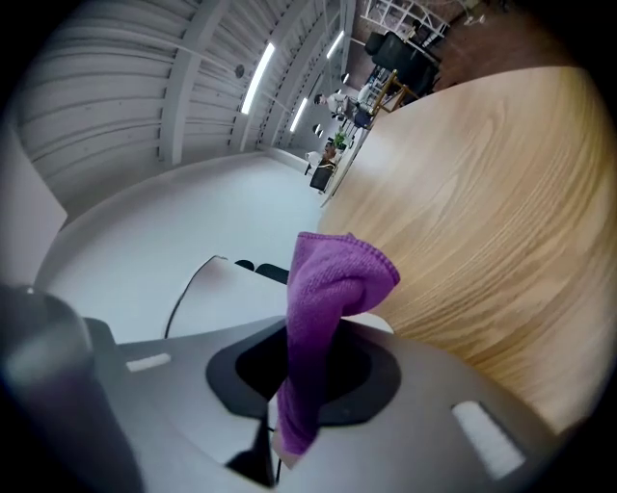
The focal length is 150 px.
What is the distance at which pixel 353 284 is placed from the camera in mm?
73

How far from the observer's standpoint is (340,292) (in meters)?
0.072

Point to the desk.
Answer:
[483,194]

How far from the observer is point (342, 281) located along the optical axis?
73 mm

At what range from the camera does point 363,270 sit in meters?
0.072

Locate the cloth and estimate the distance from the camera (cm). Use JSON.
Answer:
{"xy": [333, 288], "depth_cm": 7.3}
